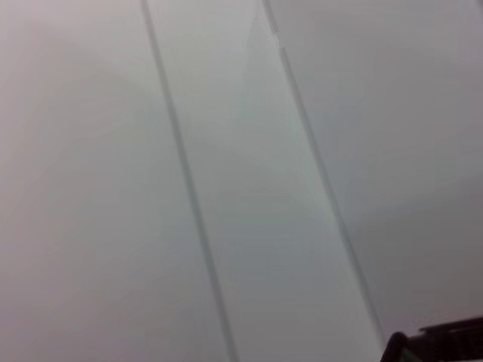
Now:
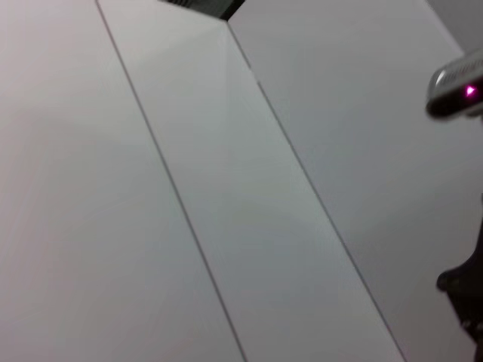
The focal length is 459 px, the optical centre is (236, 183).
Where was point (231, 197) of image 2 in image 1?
[234, 160]
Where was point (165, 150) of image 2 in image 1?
[173, 98]
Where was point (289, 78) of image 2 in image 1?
[314, 50]
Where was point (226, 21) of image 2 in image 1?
out of view
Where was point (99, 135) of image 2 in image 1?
[106, 68]
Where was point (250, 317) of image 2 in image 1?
[233, 286]
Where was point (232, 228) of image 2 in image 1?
[229, 192]
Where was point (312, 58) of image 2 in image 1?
[343, 32]
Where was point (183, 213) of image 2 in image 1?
[182, 167]
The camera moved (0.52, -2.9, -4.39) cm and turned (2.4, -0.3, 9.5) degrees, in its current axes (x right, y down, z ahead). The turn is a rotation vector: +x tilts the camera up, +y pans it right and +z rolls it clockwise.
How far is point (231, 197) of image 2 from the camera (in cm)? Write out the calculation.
Same point in image 1: (234, 160)
Lens distortion: small
With the camera's turn undone = (234, 160) rotated by (-2.4, 0.3, -9.5) degrees = (234, 180)
Parallax in y = 180 − 197 = -17 px
Pixels from centre = 180 − 183 = -3 px
Depth = (focal length × move down − pixels from centre × move ahead) / parallax = (459 × (-2.9) − (-3) × (-4.39)) / (-17) = (-1331.1 − 13.17) / (-17) = -1344.27 / (-17) = 79.1 cm
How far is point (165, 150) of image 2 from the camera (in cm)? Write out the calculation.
Same point in image 1: (173, 98)
Lens distortion: small
With the camera's turn undone = (173, 98) rotated by (-2.4, 0.3, -9.5) degrees = (164, 129)
Parallax in y = 129 − 150 = -21 px
Pixels from centre = 129 − 183 = -54 px
Depth = (focal length × move down − pixels from centre × move ahead) / parallax = (459 × (-2.9) − (-54) × (-4.39)) / (-21) = (-1331.1 − 237.06) / (-21) = -1568.16 / (-21) = 74.7 cm
